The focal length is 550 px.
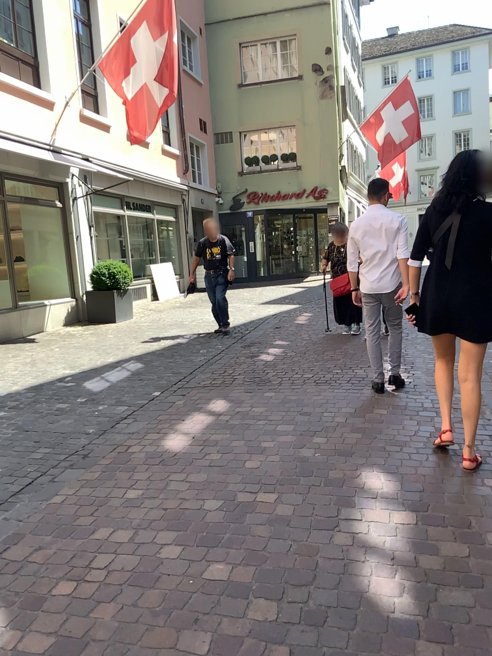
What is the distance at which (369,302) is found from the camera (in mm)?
4582

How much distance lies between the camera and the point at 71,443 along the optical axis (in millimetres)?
3865

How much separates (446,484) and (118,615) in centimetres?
177

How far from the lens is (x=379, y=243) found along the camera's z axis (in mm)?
4422

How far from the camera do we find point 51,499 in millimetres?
2982

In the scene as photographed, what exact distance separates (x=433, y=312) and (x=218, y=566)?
1.74m

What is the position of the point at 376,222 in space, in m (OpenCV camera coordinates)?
(1.05, -0.83, 4.42)

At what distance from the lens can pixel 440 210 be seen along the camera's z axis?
115 inches

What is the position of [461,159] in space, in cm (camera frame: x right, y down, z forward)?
(110, -86, 280)

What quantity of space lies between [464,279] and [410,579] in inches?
60.0

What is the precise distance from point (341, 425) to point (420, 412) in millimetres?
657

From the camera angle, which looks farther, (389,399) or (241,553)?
(389,399)

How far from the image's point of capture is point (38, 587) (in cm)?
220

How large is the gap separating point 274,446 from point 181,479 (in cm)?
69

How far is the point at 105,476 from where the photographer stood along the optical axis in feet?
10.6

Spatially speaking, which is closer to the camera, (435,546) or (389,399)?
(435,546)

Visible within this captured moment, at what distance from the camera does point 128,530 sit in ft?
8.50

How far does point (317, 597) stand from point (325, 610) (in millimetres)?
75

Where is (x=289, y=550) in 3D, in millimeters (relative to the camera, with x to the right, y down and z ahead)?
(181, 958, 2330)

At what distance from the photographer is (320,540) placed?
2398 mm
